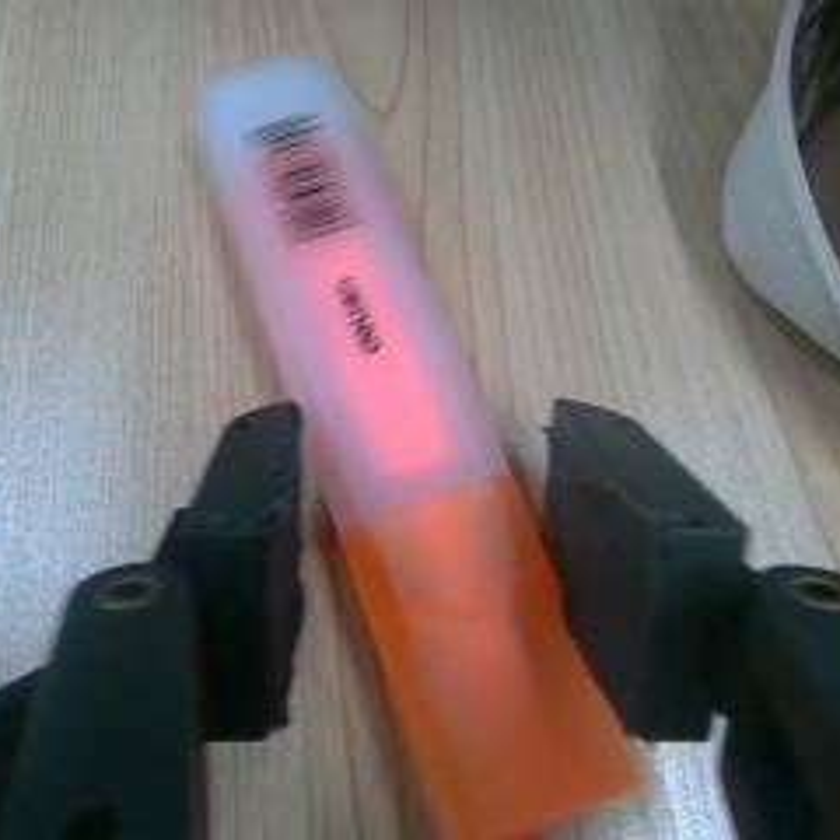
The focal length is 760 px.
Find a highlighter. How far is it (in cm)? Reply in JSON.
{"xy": [516, 743], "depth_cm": 7.9}
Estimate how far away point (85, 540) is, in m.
0.111
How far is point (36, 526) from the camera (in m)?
0.112
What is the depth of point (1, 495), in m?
0.114
